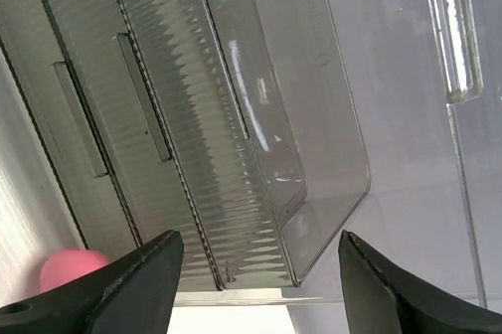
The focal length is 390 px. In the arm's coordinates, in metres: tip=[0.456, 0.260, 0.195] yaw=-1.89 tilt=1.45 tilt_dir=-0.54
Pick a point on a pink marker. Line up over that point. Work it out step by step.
Pink marker: at (65, 268)
Spot straight below the gripper: (1, 282)
Gap right in the image ≈ 0.017 m
Gap up in the image ≈ 0.009 m
Image right, in the arm's axes = (cos(yaw), sin(yaw)) = (cos(-1.89), sin(-1.89)) = (-0.314, -0.949)
Image up, in the arm's axes = (-sin(yaw), cos(yaw)) = (0.949, -0.314)
Move = gap right × image right + gap up × image up = 0.017 × (-0.314, -0.949) + 0.009 × (0.949, -0.314) = (0.003, -0.019) m
Goal = tip + move = (0.456, 0.260) + (0.003, -0.019) = (0.459, 0.241) m
Distance to move = √(0.003² + (-0.019)²) = 0.019 m
Lined up to begin with (within 0.02 m)? 0.019 < 0.02, so yes
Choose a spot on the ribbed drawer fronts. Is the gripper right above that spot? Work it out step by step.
Ribbed drawer fronts: at (156, 102)
Spot straight below the gripper: (1, 282)
Gap right in the image ≈ -0.005 m (measured in the arm's xy plane; from this camera angle, the point appears right of the landing spot)
Gap up in the image ≈ 0.086 m
Image right, in the arm's axes = (cos(yaw), sin(yaw)) = (cos(-1.89), sin(-1.89)) = (-0.314, -0.949)
Image up, in the arm's axes = (-sin(yaw), cos(yaw)) = (0.949, -0.314)
Move = gap right × image right + gap up × image up = -0.005 × (-0.314, -0.949) + 0.086 × (0.949, -0.314) = (0.083, -0.022) m
Goal = tip + move = (0.456, 0.260) + (0.083, -0.022) = (0.539, 0.238) m
Distance to move = √(0.083² + (-0.022)²) = 0.086 m
Lined up (within 0.02 m)? 0.086 ≥ 0.02, so no
